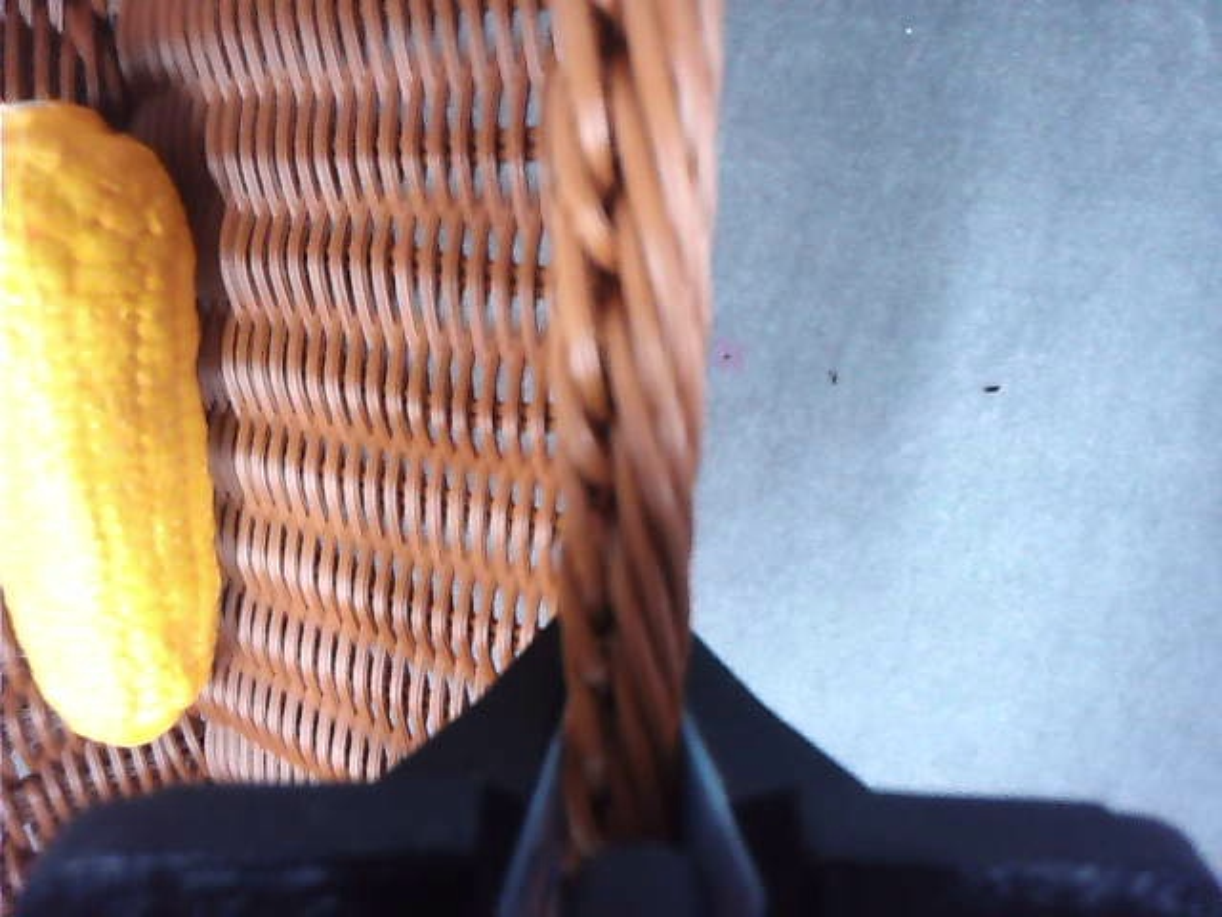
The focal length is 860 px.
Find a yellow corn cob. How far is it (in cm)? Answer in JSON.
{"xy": [105, 409], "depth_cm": 18.4}
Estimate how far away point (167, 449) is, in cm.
19.4
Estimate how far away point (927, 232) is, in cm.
29.4
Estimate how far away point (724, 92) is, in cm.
29.0
